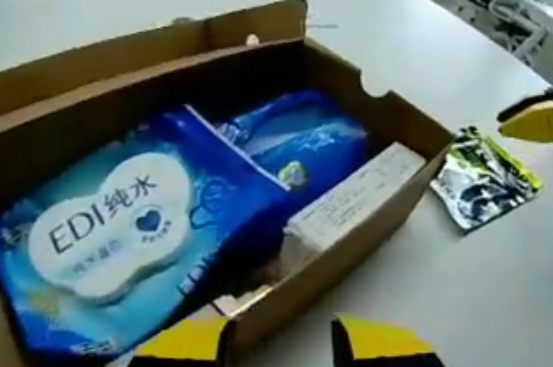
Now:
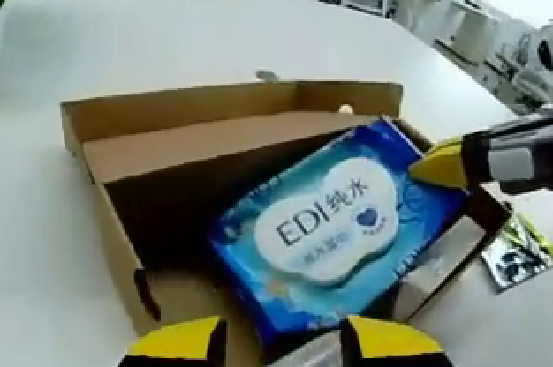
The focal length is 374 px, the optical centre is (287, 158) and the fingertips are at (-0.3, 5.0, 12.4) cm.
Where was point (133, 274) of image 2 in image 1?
out of view
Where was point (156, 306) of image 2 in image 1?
out of view
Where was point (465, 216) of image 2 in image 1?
[395, 143]
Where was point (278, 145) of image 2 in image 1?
[150, 80]
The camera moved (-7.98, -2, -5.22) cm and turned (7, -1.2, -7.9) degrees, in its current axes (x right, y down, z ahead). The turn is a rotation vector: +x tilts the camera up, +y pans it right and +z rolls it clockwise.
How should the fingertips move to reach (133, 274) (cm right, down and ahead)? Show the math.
Same point in image 1: out of view, so can't triangulate
Depth by eye: about 15.8 cm
Right of the camera: about -7.2 cm
Down from the camera: about 5.4 cm
Offset = (right, down, depth) - fingertips = (-7.2, 5.4, 15.8) - (-0.3, 5.0, 12.4) = (-6.9, 0.4, 3.4) cm
Would closing now pinch that exact spot? no
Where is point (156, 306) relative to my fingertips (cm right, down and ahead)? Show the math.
Same point in image 1: out of view, so can't triangulate
Depth by eye: about 16.1 cm
Right of the camera: about -6.3 cm
Down from the camera: about 7.1 cm
Offset = (right, down, depth) - fingertips = (-6.3, 7.1, 16.1) - (-0.3, 5.0, 12.4) = (-6.0, 2.1, 3.7) cm
Would closing now pinch that exact spot? no
